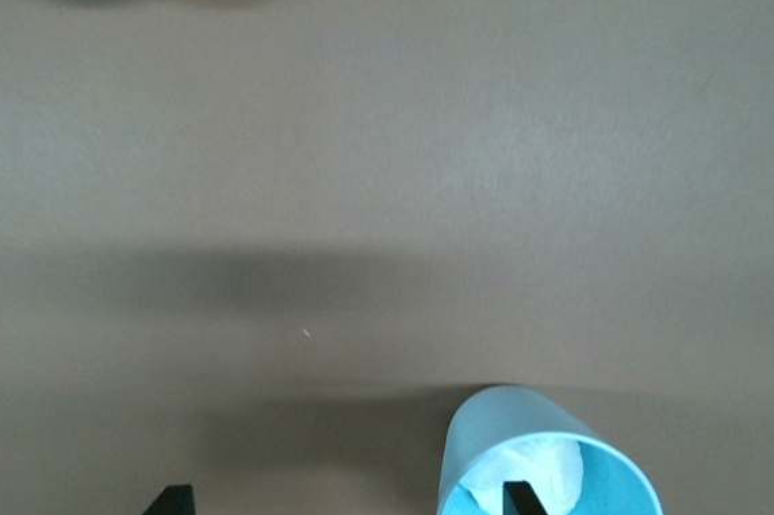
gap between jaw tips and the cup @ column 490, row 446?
4.8 centimetres.
